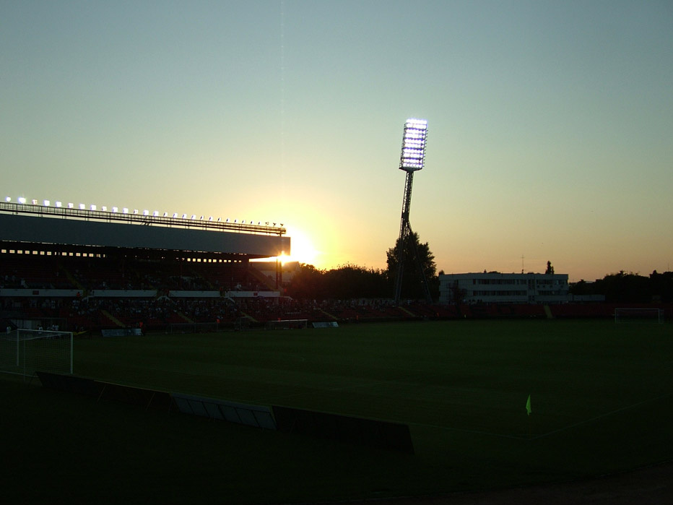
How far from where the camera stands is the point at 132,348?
1519 inches

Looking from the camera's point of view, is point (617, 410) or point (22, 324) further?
point (22, 324)

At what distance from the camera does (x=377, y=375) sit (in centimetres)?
2516

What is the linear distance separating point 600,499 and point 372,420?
4.52 metres

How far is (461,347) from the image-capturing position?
37.7 m

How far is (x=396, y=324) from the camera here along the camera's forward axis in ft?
223

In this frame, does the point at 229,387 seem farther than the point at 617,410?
Yes

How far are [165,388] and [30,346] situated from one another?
1222 centimetres

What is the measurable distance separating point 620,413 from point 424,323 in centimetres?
5467

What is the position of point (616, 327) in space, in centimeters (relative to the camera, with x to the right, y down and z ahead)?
(2675, 718, 5956)

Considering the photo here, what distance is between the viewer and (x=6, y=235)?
190 ft

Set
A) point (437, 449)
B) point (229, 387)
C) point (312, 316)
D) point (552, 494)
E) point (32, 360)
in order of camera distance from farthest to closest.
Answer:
point (312, 316) → point (32, 360) → point (229, 387) → point (437, 449) → point (552, 494)

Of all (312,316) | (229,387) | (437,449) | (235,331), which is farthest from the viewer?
(312,316)

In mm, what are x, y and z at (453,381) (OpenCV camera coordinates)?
(4397, 4817, 23318)

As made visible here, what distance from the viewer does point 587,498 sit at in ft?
32.2

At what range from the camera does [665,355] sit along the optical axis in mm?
32192

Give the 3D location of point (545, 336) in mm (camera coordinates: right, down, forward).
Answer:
(16035, 6426, 47757)

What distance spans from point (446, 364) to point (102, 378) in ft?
49.1

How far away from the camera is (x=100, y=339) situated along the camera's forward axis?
152 feet

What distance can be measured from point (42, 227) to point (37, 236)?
0.98 m

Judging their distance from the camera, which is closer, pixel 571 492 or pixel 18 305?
pixel 571 492

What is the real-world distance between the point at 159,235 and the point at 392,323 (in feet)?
92.4

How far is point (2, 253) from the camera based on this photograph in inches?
2472
